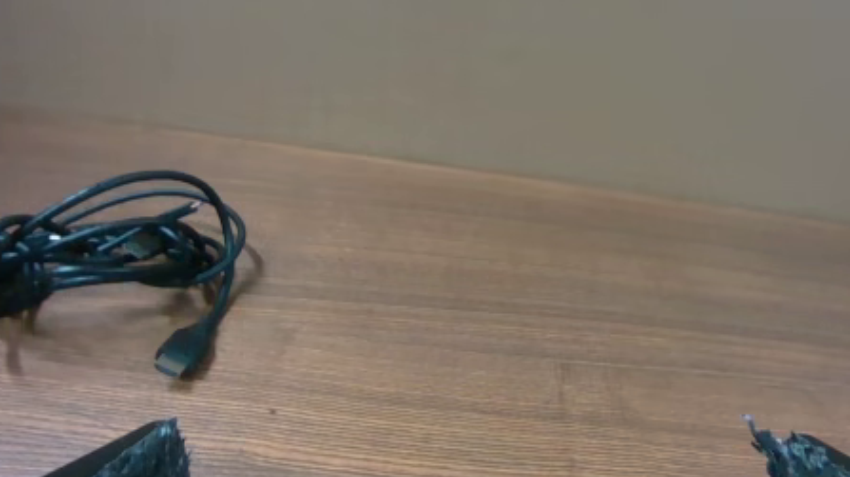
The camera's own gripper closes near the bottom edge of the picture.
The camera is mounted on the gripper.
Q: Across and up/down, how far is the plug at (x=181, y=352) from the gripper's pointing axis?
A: 16.3cm to the left, then 12.4cm down.
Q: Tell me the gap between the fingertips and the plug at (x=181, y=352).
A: 28.3cm.
